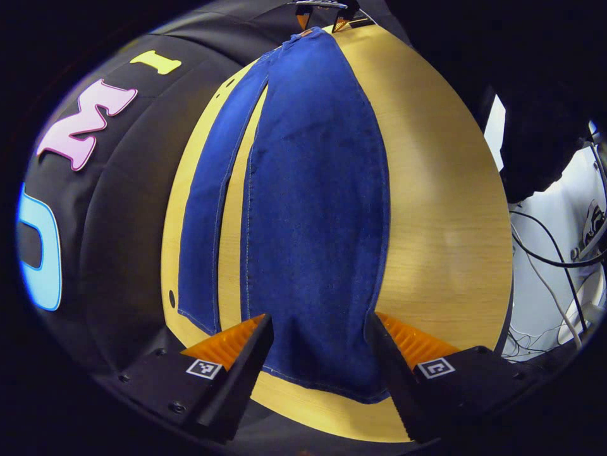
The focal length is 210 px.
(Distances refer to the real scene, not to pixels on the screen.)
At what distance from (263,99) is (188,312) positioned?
0.514 metres

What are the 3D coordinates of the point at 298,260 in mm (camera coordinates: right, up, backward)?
(-5, -36, -193)

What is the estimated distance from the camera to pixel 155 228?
20.32 inches

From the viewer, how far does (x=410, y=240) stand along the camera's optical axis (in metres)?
0.142

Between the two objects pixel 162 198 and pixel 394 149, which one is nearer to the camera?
pixel 394 149

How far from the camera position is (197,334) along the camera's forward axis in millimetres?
325

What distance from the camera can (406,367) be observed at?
0.219 ft

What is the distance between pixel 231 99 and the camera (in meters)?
0.448

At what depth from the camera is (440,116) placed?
136 millimetres

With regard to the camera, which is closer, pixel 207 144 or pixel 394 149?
pixel 394 149

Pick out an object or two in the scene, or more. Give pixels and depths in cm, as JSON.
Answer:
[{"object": "jeans", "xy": [313, 209], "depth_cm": 19.3}]

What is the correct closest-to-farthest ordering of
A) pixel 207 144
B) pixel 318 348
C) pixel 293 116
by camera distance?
pixel 318 348 → pixel 293 116 → pixel 207 144

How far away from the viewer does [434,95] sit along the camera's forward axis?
141 millimetres

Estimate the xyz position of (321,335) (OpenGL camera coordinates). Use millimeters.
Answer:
(15, -112, -161)

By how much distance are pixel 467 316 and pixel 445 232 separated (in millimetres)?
79

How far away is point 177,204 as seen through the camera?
0.495 m

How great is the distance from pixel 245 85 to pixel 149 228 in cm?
55.7

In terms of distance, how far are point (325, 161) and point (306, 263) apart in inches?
4.65
